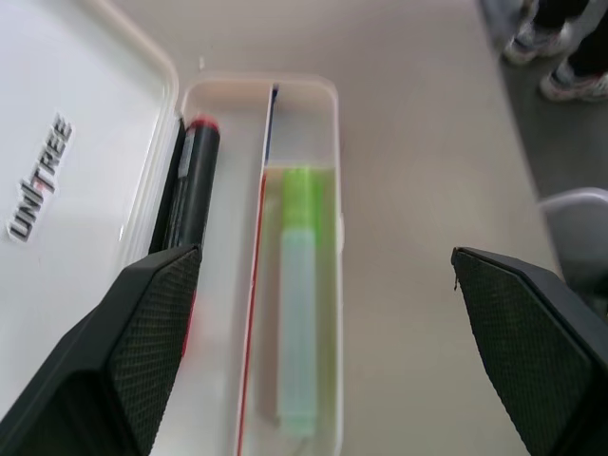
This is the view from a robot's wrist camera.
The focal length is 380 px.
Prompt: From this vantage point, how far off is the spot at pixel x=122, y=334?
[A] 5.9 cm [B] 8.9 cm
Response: A

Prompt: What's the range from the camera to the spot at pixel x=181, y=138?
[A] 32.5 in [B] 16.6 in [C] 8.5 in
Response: C

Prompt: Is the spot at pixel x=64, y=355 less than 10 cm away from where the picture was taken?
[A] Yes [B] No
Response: A

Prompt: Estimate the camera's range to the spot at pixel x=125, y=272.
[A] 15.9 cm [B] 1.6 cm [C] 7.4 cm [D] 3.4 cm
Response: C

